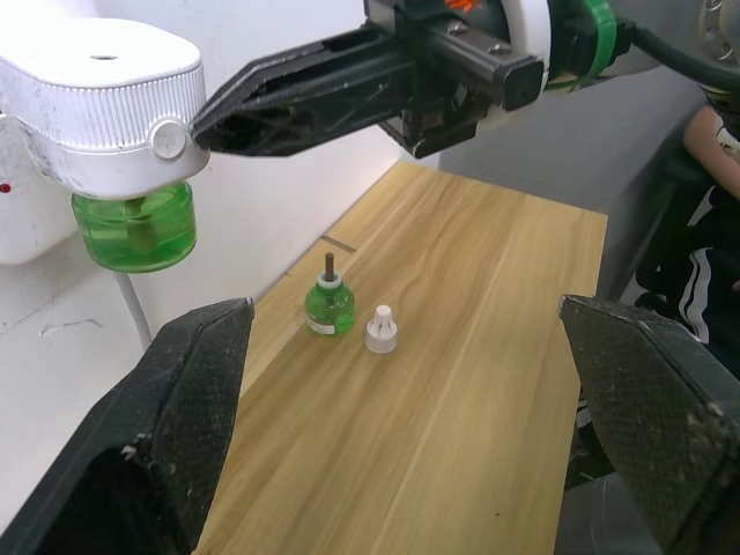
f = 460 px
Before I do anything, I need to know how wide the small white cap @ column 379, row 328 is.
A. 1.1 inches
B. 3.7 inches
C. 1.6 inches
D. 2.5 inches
A.
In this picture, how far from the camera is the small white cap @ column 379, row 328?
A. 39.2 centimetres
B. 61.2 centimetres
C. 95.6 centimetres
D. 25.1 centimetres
A.
